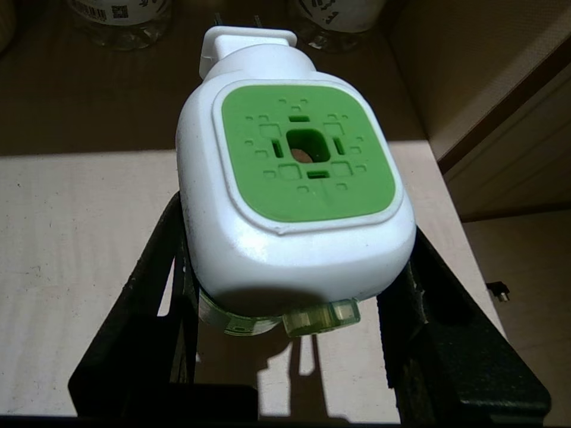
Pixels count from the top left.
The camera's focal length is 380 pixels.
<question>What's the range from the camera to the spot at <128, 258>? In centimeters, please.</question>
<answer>It's about 20.0cm away.</answer>
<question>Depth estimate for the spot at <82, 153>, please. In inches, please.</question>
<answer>Somewhere near 8.9in.</answer>
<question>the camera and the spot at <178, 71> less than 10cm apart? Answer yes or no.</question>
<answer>No</answer>
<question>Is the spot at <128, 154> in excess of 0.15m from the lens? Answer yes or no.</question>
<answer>Yes</answer>
